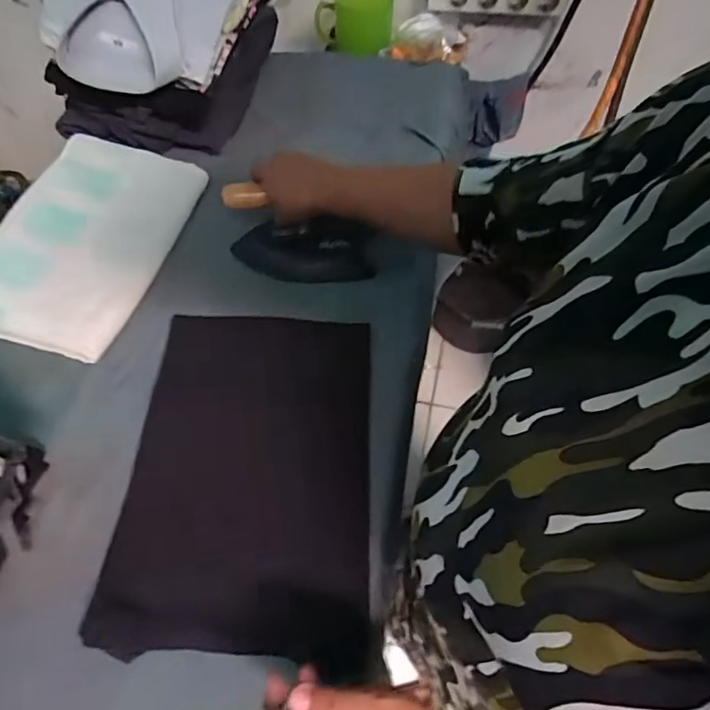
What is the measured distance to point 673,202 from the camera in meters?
0.253

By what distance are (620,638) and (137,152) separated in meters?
0.791

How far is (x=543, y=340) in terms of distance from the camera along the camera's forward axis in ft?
0.939

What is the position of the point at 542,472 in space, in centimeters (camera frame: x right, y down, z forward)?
(9.3, 5.9, 26.2)

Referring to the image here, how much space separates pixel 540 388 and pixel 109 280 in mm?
539

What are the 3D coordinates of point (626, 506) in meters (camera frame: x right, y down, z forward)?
(0.114, 0.065, 0.225)

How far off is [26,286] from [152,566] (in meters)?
0.398

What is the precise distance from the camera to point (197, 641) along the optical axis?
427mm

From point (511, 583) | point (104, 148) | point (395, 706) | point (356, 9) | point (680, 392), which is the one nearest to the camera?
point (680, 392)

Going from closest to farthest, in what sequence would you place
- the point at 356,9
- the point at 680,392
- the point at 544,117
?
1. the point at 680,392
2. the point at 356,9
3. the point at 544,117

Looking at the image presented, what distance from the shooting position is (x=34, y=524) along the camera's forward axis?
0.486m

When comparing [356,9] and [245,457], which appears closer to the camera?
[245,457]

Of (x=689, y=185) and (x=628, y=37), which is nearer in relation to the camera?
(x=689, y=185)

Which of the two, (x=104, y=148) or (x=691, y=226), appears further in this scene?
(x=104, y=148)

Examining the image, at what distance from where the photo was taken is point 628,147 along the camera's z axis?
1.019 feet

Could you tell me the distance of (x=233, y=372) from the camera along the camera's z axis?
691mm

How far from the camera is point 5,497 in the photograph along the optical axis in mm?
415

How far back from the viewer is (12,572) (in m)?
0.450

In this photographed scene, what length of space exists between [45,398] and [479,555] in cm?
51.4

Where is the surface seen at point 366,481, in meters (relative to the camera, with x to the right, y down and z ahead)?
(0.014, 0.190, 0.761)

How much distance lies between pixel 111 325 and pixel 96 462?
16.6cm

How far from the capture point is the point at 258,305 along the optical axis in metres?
0.636
